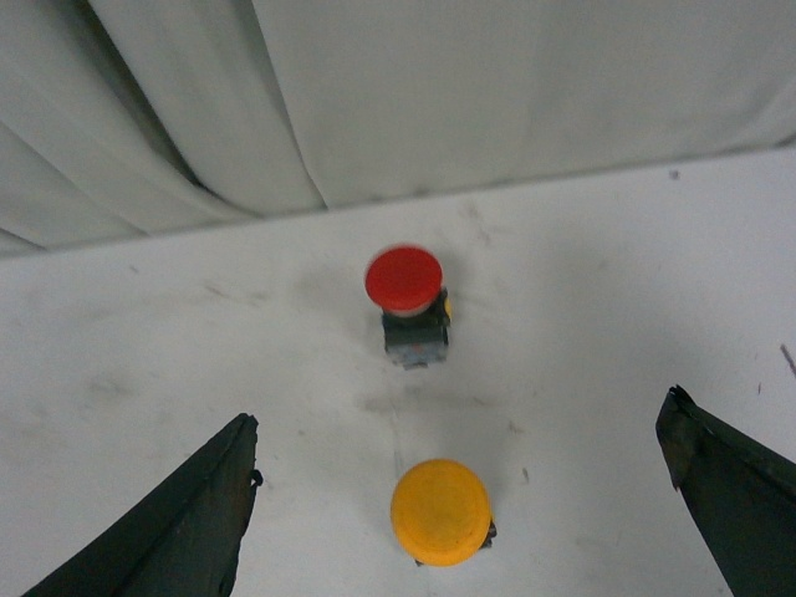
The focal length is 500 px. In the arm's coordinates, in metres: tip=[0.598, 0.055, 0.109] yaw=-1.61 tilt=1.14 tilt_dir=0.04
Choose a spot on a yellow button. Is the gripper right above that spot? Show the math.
Yellow button: pixel (442, 510)
Where the gripper would land: (459, 521)
Error right in the image: about -0.007 m
Error up in the image: about 0.004 m
Image right, in the arm's axes = (cos(yaw), sin(yaw)) = (cos(-1.61), sin(-1.61)) = (-0.039, -0.999)
Image up, in the arm's axes = (-sin(yaw), cos(yaw)) = (0.999, -0.039)
Move = error right * image right + error up * image up = -0.007 * (-0.039, -0.999) + 0.004 * (0.999, -0.039) = (0.004, 0.007) m
Target = tip + move = (0.598, 0.055) + (0.004, 0.007) = (0.602, 0.062) m
Length of the move = sqrt(0.004^2 + 0.007^2) = 0.008 m
Lined up (within 0.02 m)? 0.008 < 0.02, so yes
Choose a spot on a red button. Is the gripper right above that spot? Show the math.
Red button: pixel (407, 302)
Where the gripper would land: (459, 521)
Error right in the image: about -0.020 m
Error up in the image: about 0.096 m
Image right, in the arm's axes = (cos(yaw), sin(yaw)) = (cos(-1.61), sin(-1.61)) = (-0.039, -0.999)
Image up, in the arm's axes = (-sin(yaw), cos(yaw)) = (0.999, -0.039)
Move = error right * image right + error up * image up = -0.020 * (-0.039, -0.999) + 0.096 * (0.999, -0.039) = (0.097, 0.016) m
Target = tip + move = (0.598, 0.055) + (0.097, 0.016) = (0.695, 0.071) m
Length of the move = sqrt(0.097^2 + 0.016^2) = 0.098 m
Lined up (within 0.02 m)? 0.098 >= 0.02, so no
